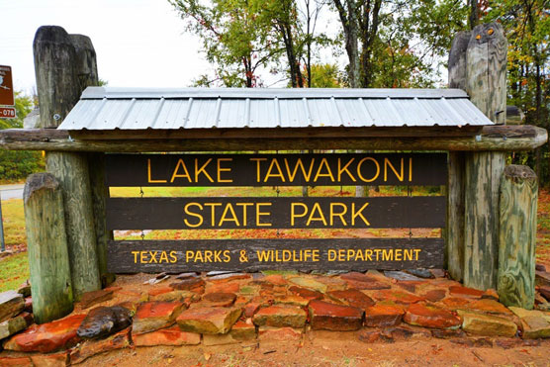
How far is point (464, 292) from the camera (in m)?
3.24
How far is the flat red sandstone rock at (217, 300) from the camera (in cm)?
323.5
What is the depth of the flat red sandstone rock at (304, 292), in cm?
335.9
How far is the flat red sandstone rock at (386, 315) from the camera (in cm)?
288.9
